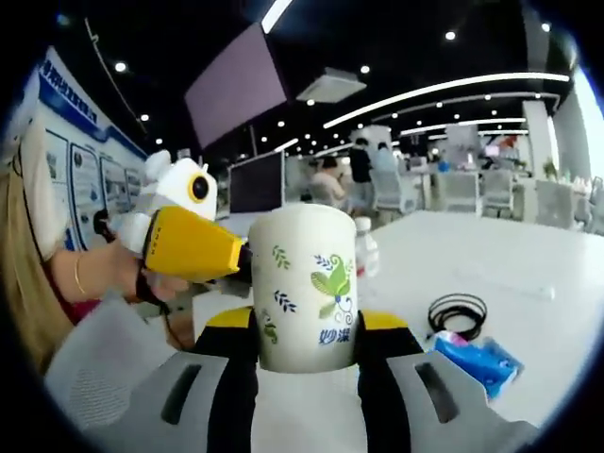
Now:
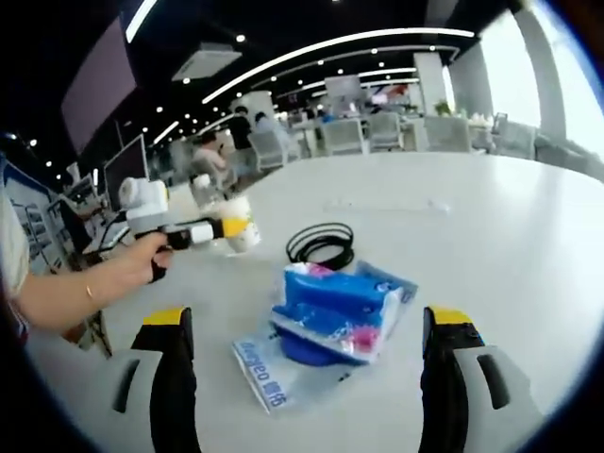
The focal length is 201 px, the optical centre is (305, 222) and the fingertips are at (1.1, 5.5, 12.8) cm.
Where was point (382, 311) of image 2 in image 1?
[502, 385]
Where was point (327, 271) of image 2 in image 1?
[463, 341]
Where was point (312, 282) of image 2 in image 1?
[458, 352]
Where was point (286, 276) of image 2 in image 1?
[437, 342]
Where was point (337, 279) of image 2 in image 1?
[471, 351]
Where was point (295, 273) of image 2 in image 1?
[444, 340]
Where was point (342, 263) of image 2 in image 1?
[472, 336]
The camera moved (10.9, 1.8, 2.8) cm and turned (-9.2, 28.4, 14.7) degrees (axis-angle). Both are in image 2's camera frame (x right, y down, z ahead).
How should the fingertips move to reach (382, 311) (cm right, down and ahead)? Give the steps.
In image 1: (502, 385)
Lens distortion: too large to triangulate
Depth by eye ~ 16.5 cm
Right of the camera ~ 7.2 cm
Down from the camera ~ 8.3 cm
From the fingertips = (right, down, depth) - fingertips = (7.2, 8.3, 16.5) - (1.1, 5.5, 12.8) = (6.1, 2.8, 3.7) cm
Would the fingertips close on that exact spot? no
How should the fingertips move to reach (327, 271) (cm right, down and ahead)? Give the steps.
In image 1: (463, 341)
Lens distortion: too large to triangulate
Depth by eye ~ 25.8 cm
Right of the camera = (x - centre x) * depth / focal length = (327 - 305) * 25.8 / 201 = 2.8 cm
Down from the camera = (y - centre y) * depth / focal length = (271 - 222) * 25.8 / 201 = 6.3 cm
From the fingertips = (right, down, depth) - fingertips = (2.8, 6.3, 25.8) - (1.1, 5.5, 12.8) = (1.7, 0.8, 13.0) cm
Would the fingertips close on that exact spot? no
